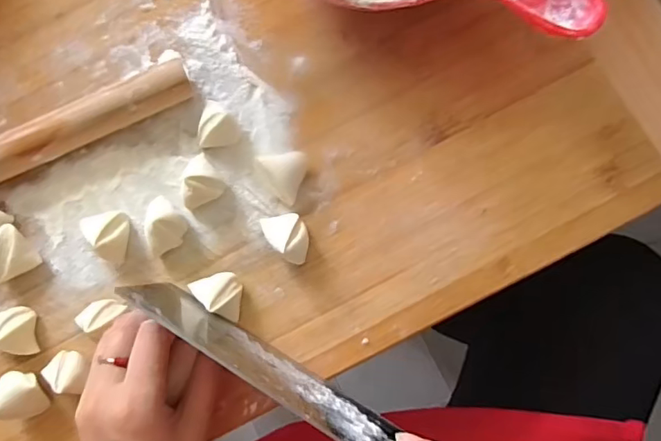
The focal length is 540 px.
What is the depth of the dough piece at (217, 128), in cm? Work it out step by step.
Edges: (210, 100), (210, 150)
Physical size ≈ 3.1 cm
Apparent size = 150 − 100 = 50 px
Distance from the camera = focal length × physical size ÷ apparent size = 540 × 3.1 ÷ 50 = 33.5 cm
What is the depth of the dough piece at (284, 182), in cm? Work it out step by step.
Edges: (291, 151), (291, 207)
Physical size ≈ 3.5 cm
Apparent size = 207 − 151 = 56 px
Distance from the camera = focal length × physical size ÷ apparent size = 540 × 3.5 ÷ 56 = 33.8 cm
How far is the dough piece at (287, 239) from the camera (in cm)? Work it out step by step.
Edges: (292, 212), (292, 264)
Physical size ≈ 3.1 cm
Apparent size = 264 − 212 = 52 px
Distance from the camera = focal length × physical size ÷ apparent size = 540 × 3.1 ÷ 52 = 32.2 cm
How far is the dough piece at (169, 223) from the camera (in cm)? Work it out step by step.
Edges: (159, 196), (159, 257)
Physical size ≈ 3.7 cm
Apparent size = 257 − 196 = 61 px
Distance from the camera = focal length × physical size ÷ apparent size = 540 × 3.7 ÷ 61 = 32.8 cm
